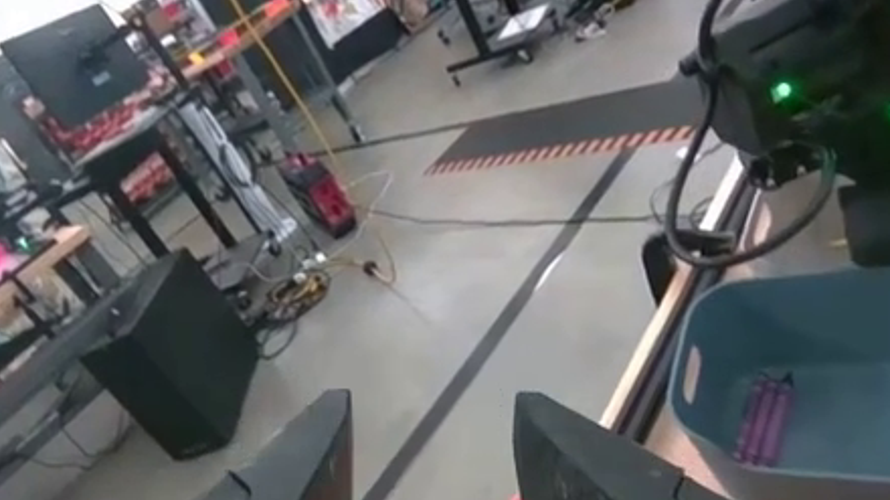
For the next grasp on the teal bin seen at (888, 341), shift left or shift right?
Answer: right
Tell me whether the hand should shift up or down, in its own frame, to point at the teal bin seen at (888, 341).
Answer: down
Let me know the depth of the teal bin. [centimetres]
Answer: 42.1
